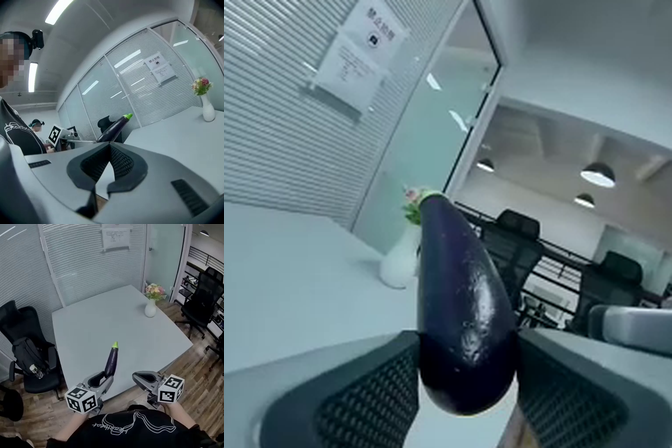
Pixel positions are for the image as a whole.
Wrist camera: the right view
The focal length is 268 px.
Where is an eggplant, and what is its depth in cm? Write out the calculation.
Location: (465, 315)
Edge pixels: (417, 305), (510, 305)
Span in the image = 510 - 417 = 93 px
True span ≈ 3.8 cm
Depth = focal length · true span / span in the image = 268 · 3.8 / 93 = 11.0 cm
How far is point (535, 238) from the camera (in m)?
2.128
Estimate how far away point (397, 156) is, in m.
1.628
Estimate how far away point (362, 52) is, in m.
1.058
